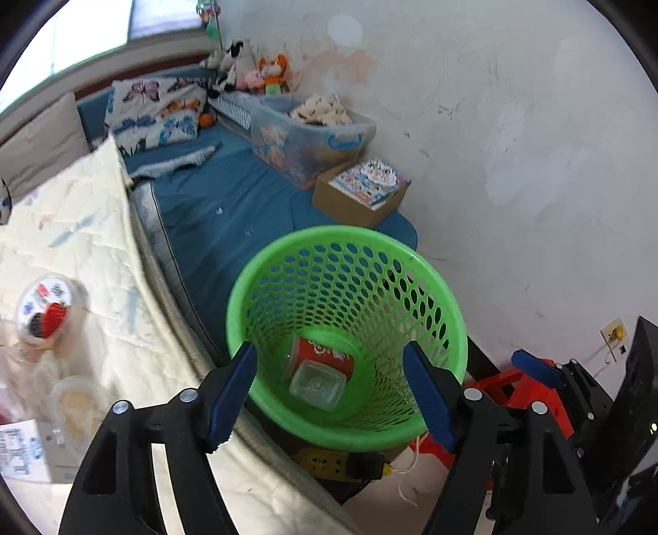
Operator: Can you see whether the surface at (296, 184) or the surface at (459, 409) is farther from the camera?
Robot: surface at (296, 184)
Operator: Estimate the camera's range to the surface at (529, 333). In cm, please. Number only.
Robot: 65.6
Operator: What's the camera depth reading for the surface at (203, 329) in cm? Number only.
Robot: 48.4
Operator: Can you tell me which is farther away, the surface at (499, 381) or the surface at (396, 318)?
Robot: surface at (499, 381)
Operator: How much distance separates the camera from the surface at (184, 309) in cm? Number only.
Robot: 50.1
